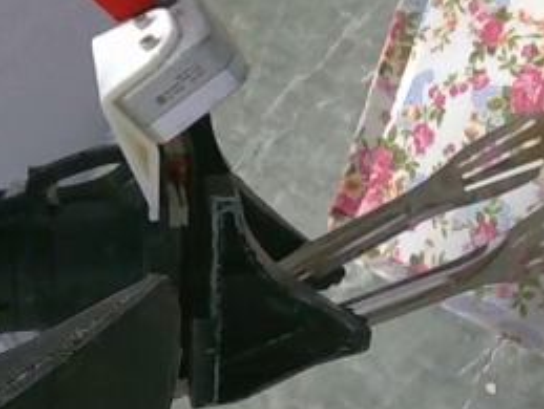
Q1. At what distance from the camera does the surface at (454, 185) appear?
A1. 42.7 centimeters.

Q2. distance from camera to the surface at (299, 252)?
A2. 39.8 centimeters.

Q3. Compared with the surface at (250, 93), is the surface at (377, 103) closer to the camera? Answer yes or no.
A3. Yes.

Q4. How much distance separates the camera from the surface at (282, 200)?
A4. 60.7 centimeters.

